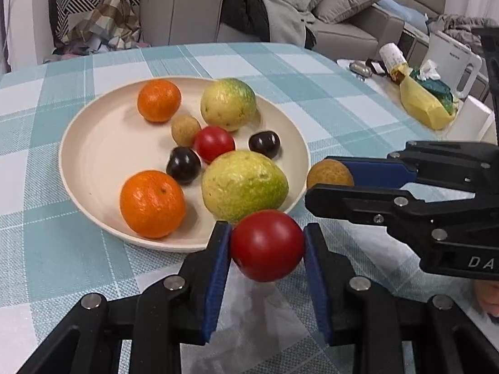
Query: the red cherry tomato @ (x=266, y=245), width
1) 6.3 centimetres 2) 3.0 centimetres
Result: 2
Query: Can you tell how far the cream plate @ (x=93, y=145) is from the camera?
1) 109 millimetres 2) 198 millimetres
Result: 2
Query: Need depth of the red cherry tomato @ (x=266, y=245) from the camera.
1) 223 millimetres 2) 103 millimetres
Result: 2
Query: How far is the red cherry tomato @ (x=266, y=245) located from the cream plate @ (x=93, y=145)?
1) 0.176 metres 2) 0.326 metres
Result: 1
